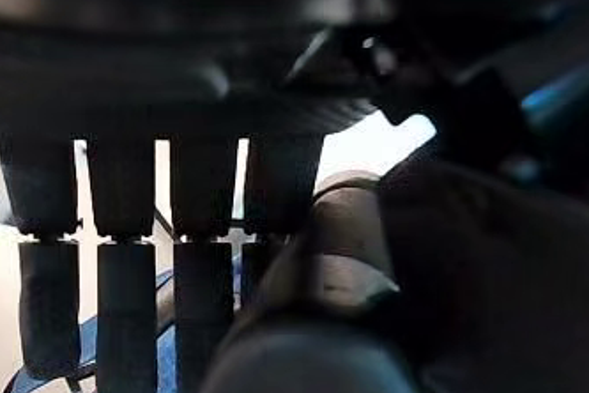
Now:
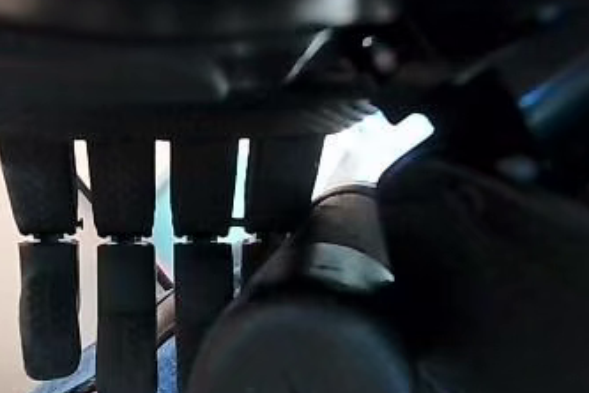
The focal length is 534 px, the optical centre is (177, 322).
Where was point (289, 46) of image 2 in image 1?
on the gripper
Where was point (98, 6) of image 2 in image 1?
on the gripper
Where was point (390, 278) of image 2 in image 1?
on the gripper
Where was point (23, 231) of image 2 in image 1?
on the gripper
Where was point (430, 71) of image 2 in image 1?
on the gripper
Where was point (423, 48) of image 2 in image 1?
on the gripper
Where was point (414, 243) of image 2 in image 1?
on the gripper
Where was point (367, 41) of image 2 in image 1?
on the gripper
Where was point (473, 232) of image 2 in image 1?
on the gripper
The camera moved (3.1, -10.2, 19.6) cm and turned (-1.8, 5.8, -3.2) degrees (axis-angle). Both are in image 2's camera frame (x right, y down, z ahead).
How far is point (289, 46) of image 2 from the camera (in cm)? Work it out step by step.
In image 1: it moves with the camera, so can't triangulate
Estimated depth ≈ 5.9 cm
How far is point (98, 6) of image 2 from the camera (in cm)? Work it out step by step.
In image 1: it moves with the camera, so can't triangulate
Estimated depth ≈ 5.1 cm
